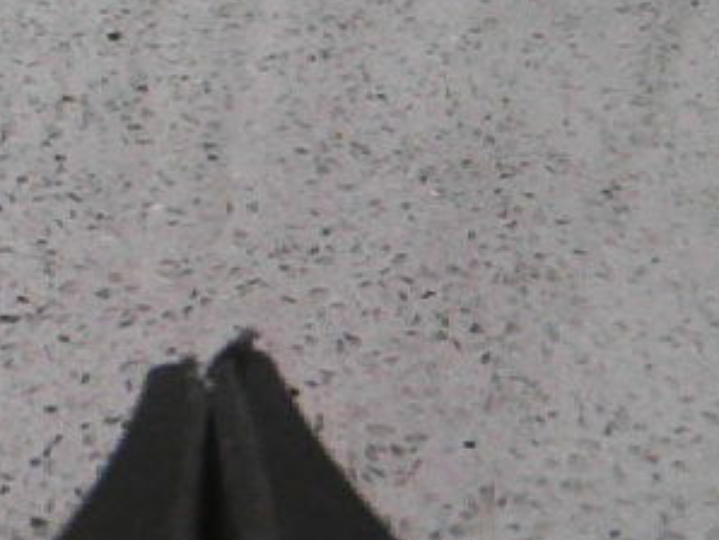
the spot at pixel x=568, y=167 camera distance = 230 millimetres
the spot at pixel x=153, y=538 range from camera = 82 millimetres
real distance the spot at pixel x=271, y=249 to the spot at pixel x=392, y=194 = 28 millimetres
the spot at pixel x=394, y=295–the spot at pixel x=568, y=167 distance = 53 millimetres
range to the spot at pixel x=392, y=194 = 215 millimetres
depth of the spot at pixel x=394, y=295 = 196 millimetres
distance camera to the spot at pixel x=271, y=249 = 199 millimetres
line length the spot at pixel x=223, y=47 to the spot at pixel x=580, y=121 = 74 millimetres
